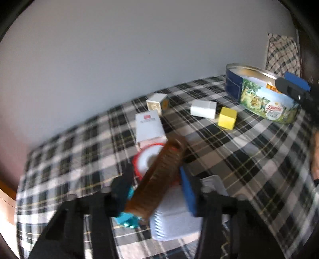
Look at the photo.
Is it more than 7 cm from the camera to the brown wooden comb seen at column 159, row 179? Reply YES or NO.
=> YES
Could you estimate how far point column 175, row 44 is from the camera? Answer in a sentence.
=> The range from the camera to point column 175, row 44 is 26.8 cm.
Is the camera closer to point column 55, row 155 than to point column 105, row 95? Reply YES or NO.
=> YES
